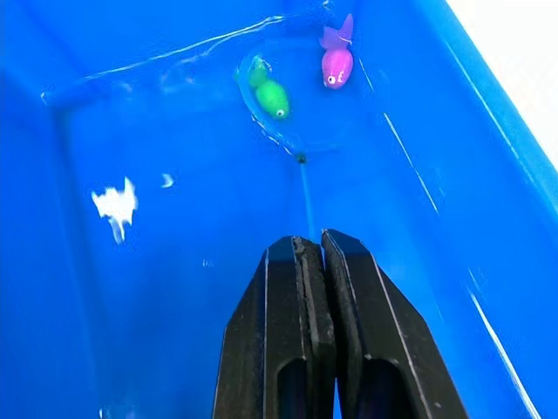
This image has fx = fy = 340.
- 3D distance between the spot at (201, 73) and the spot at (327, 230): 5.0 inches
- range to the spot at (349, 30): 6.5 inches
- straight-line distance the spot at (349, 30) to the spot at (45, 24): 5.4 inches
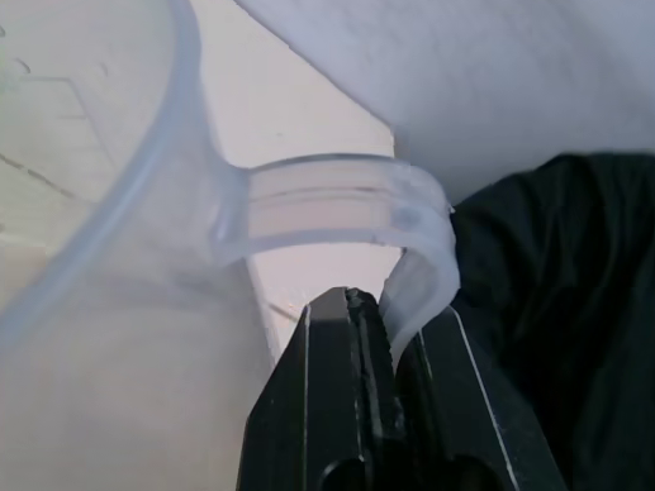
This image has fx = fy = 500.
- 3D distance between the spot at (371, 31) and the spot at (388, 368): 22.8 inches
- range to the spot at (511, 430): 2.3 inches
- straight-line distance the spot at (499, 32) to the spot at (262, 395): 24.5 inches
